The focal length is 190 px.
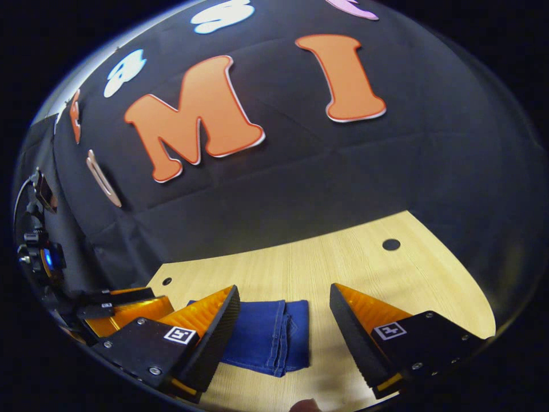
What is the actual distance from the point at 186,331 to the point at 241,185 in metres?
0.428

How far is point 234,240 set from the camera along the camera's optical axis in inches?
23.67

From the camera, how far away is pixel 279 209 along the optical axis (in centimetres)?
51.3

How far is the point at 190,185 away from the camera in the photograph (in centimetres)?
47.4

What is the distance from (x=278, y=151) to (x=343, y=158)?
16.0cm

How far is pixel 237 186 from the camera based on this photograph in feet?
1.549

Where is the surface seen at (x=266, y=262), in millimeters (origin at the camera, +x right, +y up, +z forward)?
(-25, -201, 546)

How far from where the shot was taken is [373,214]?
0.511m

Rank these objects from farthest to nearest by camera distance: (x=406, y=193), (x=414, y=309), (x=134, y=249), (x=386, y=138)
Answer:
(x=134, y=249) > (x=406, y=193) > (x=386, y=138) > (x=414, y=309)

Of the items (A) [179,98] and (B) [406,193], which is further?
(B) [406,193]

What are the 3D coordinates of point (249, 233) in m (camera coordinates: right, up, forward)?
(-0.080, -0.099, 0.578)

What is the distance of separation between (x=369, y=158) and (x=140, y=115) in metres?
0.630

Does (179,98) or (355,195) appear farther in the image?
(355,195)

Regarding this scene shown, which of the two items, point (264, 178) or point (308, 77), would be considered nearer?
point (308, 77)

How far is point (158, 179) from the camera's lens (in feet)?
1.517

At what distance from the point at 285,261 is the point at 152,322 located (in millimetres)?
482

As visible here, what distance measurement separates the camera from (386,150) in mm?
385

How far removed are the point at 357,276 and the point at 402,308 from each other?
14.7 cm

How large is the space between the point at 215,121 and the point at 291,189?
273 millimetres

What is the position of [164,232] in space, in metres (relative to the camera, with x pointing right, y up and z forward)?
(-0.423, -0.110, 0.604)

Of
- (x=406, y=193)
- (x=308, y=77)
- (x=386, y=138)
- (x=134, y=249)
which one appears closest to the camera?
(x=308, y=77)

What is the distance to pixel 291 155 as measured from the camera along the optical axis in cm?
41.5

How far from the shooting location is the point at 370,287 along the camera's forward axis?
0.321 meters
